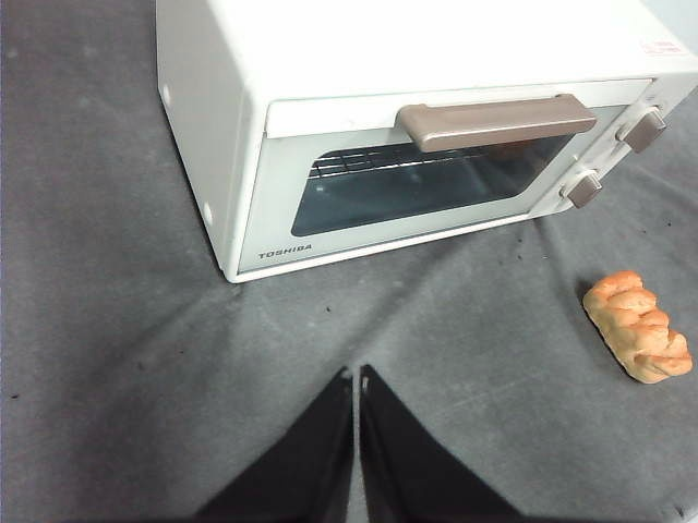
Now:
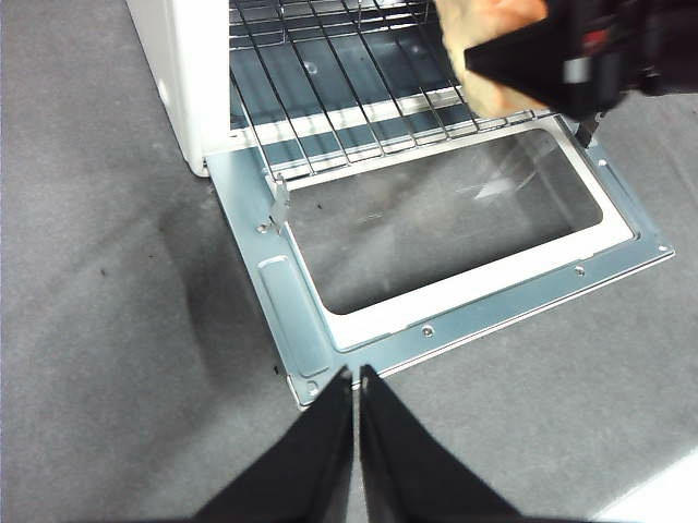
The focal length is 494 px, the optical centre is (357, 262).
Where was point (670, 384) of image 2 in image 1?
[632, 478]
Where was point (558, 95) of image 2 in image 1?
moved
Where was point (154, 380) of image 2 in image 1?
[181, 469]
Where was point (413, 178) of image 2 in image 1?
[409, 286]
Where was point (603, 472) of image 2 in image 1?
out of view
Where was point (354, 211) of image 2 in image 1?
[359, 314]
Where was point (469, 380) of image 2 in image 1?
hidden
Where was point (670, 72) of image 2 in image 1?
moved
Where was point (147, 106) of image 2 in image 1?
[183, 217]
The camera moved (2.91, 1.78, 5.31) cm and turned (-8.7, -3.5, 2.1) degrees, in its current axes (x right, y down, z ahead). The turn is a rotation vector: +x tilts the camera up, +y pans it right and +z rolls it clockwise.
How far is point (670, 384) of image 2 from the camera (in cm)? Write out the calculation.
Same point in image 1: (632, 478)
Lens distortion: small
Without the rotation = (632, 478) rotated by (8.7, 3.5, -2.1) degrees = (664, 389)
Disparity in x = 664 - 670 = -6 px, too small to triangulate
Estimated depth ≈ 36.5 cm
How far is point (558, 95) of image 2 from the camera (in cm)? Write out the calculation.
Same point in image 1: it moved, so can't triangulate
Estimated depth ≈ 24.6 cm
